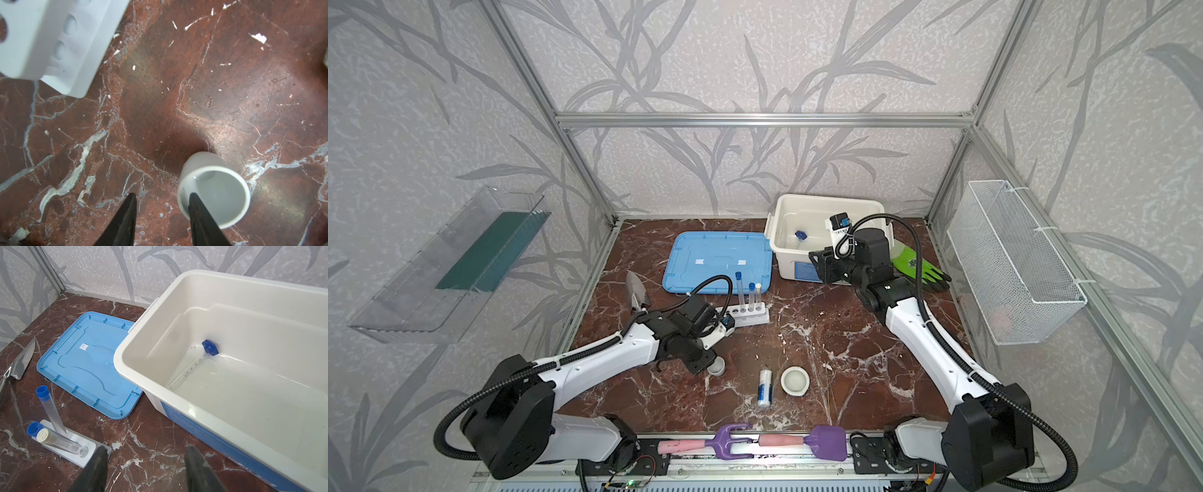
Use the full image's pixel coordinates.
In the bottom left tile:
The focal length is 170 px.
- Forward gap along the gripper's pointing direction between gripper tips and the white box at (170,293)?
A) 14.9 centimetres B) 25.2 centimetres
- B)
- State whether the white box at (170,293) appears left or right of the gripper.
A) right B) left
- A)
